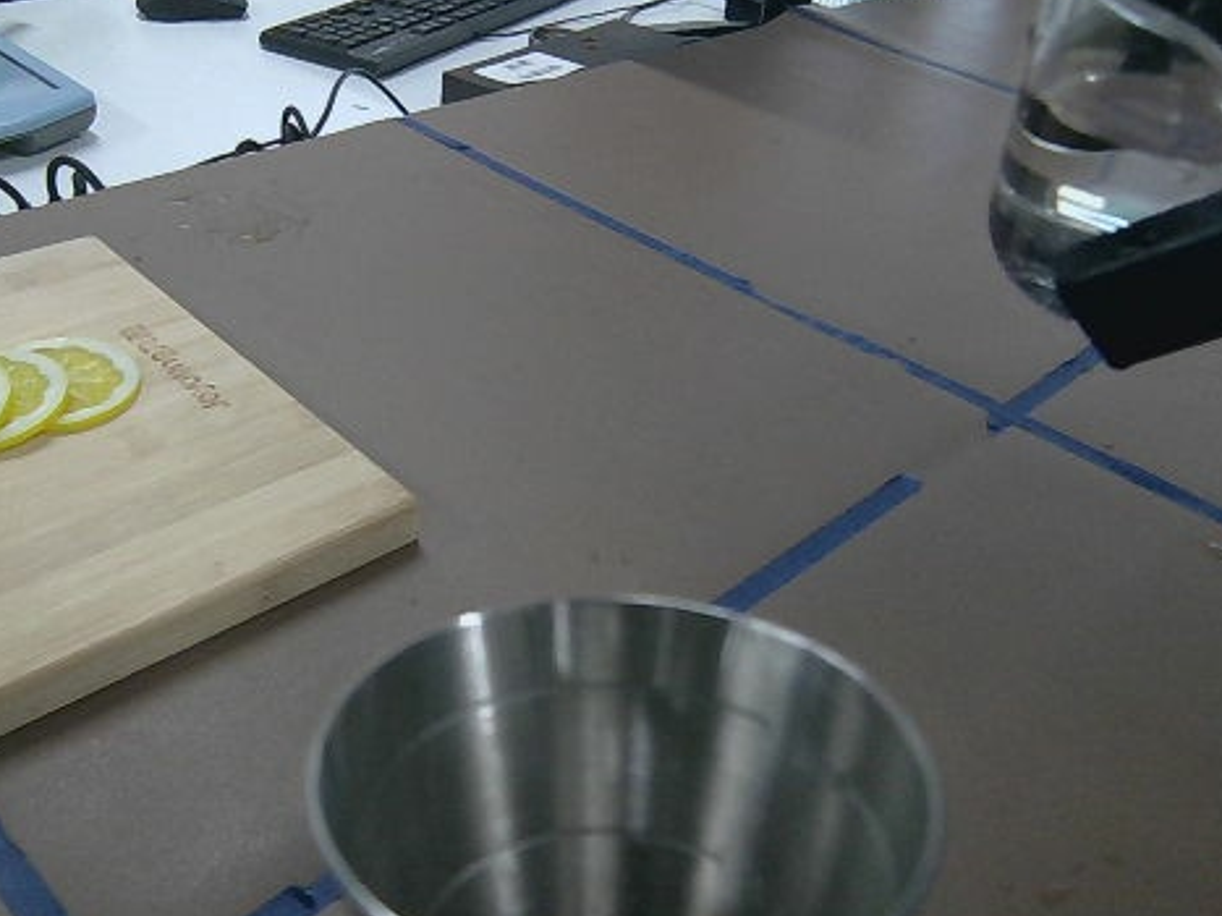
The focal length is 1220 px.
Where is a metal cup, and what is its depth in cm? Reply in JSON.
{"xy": [634, 820], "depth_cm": 18.4}
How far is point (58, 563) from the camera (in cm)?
35.9
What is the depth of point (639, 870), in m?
0.184
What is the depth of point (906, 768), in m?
0.151
